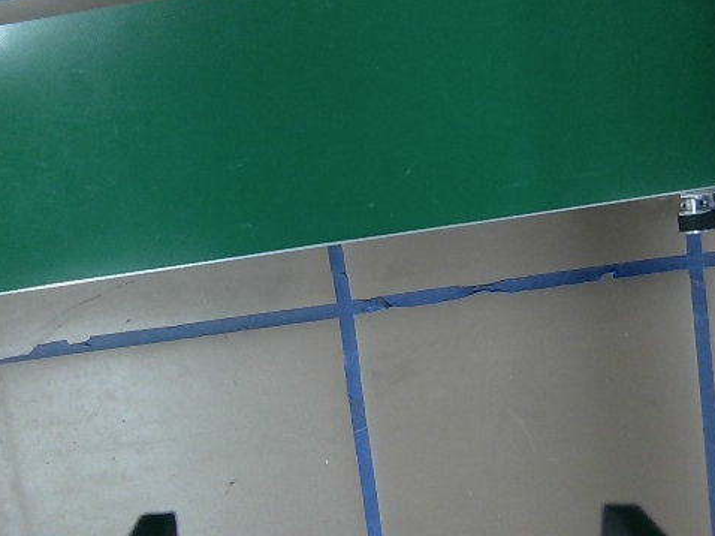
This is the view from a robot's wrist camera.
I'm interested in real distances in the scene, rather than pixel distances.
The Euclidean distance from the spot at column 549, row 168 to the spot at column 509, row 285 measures 104 millimetres.
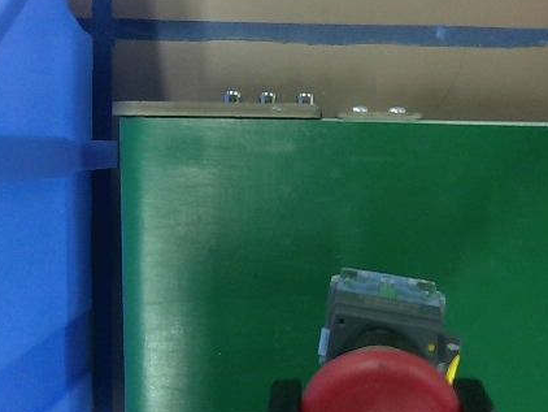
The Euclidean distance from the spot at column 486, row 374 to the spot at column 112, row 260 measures 185 millimetres.
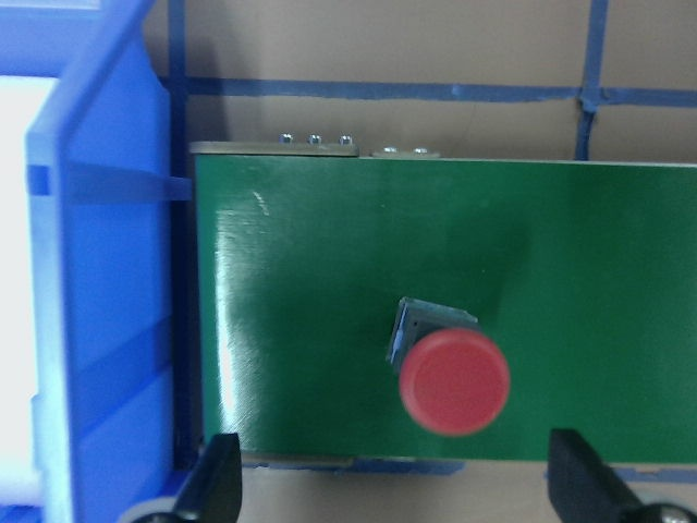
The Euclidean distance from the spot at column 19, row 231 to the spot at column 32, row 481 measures 151 millimetres.
